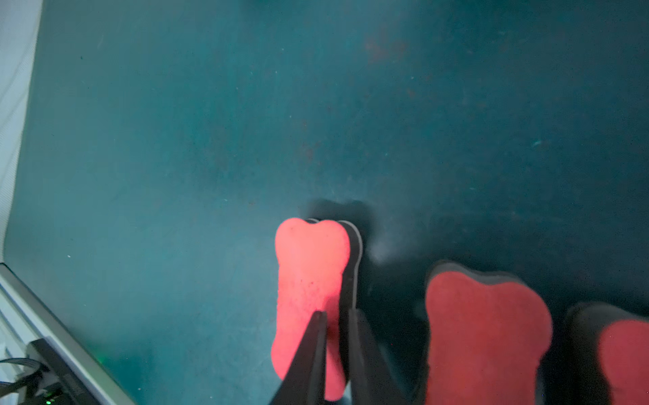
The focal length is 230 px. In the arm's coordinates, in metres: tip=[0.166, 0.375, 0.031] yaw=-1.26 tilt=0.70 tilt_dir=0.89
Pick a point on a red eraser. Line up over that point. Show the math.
Red eraser: pixel (309, 280)
Going straight down, the gripper lands at: (339, 330)
Error right in the picture ≈ -0.013 m
Error up in the picture ≈ 0.019 m
Picture right, in the arm's axes = (cos(yaw), sin(yaw)) = (cos(-1.26), sin(-1.26)) = (0.306, -0.952)
Picture up, in the arm's axes = (-sin(yaw), cos(yaw)) = (0.952, 0.306)
Move = error right · picture right + error up · picture up = -0.013 · (0.306, -0.952) + 0.019 · (0.952, 0.306) = (0.014, 0.018) m
New position = tip + move = (0.166, 0.375) + (0.014, 0.018) = (0.180, 0.393) m
Distance to move = √(0.014² + 0.018²) = 0.023 m
Lined up before the move (within 0.02 m)? 0.023 ≥ 0.02, so no
